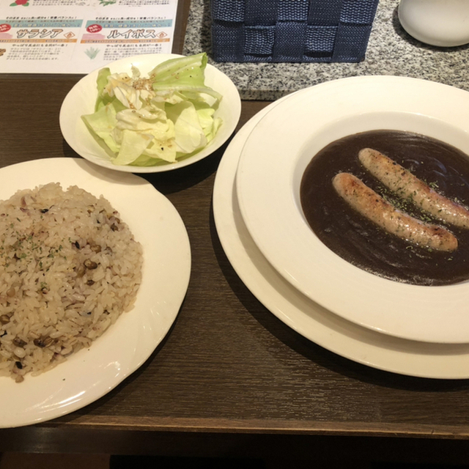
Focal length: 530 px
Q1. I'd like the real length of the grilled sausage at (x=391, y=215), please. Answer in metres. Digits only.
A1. 0.105

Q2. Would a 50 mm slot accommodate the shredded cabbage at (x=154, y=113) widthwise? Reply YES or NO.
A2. NO

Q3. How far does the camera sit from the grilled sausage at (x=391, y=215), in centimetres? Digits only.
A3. 39.9

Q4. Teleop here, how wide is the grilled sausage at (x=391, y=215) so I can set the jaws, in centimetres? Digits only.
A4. 1.8

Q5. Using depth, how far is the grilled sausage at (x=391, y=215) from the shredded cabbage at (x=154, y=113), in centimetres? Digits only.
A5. 21.3

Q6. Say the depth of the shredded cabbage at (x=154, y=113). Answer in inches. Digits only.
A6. 17.8

